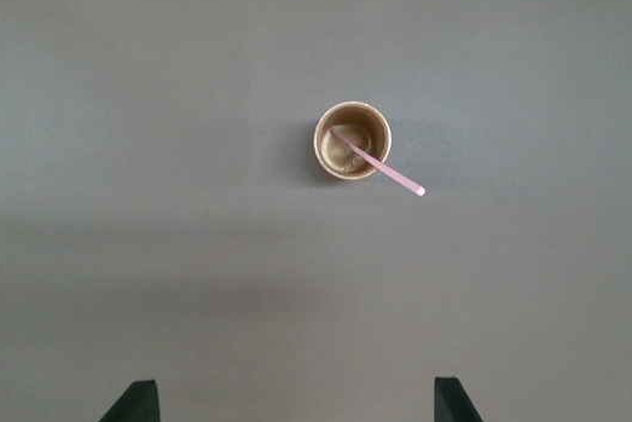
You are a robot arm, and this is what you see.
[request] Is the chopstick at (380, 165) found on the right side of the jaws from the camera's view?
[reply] Yes.
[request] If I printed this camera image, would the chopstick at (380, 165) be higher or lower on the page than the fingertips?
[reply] In the camera image, the chopstick at (380, 165) appears higher than the fingertips.
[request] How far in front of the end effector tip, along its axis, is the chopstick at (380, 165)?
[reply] Approximately 327 millimetres.
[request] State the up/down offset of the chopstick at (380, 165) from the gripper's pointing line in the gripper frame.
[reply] Nudge it 76 millimetres up.
